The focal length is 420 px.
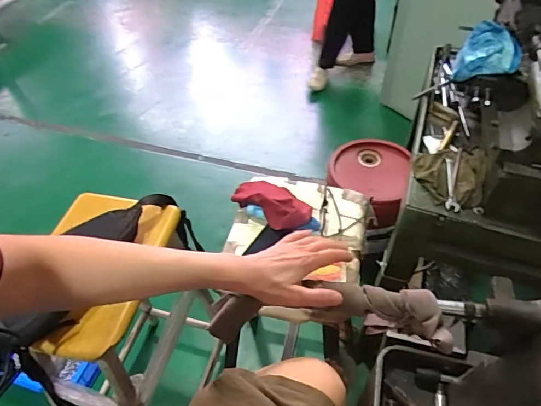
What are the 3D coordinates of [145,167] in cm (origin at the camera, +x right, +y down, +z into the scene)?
(-60.2, -17.0, 203.0)

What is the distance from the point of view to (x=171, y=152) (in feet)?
6.941

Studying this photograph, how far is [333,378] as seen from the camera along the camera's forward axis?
40.9 cm

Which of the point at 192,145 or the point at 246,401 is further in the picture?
the point at 192,145

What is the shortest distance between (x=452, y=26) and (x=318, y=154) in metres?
0.828

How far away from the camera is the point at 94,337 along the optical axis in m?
0.644

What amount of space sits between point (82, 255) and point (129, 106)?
83.38 inches

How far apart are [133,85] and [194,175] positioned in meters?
0.915

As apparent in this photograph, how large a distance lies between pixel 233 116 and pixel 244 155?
32.8 cm

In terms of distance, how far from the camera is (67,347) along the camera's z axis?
0.630 metres

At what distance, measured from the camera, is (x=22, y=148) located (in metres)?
2.119

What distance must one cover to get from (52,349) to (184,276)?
1.121 ft

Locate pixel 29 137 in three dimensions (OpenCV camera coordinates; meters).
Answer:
(-1.221, -0.331, 2.139)

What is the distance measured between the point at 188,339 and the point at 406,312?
1.049 m

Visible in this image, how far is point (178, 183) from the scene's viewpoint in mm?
1970

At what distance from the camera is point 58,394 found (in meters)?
0.814

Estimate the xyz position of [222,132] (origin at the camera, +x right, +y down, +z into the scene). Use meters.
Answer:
(-0.246, -0.360, 2.164)

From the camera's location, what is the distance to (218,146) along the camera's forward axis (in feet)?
6.924

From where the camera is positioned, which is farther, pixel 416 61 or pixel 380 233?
pixel 416 61

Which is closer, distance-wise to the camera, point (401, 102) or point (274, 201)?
point (274, 201)

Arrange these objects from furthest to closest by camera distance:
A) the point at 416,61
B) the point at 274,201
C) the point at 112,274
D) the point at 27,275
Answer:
the point at 416,61, the point at 274,201, the point at 112,274, the point at 27,275

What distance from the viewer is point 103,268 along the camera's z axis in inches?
15.87

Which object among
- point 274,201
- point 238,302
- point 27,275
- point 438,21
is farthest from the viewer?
point 438,21
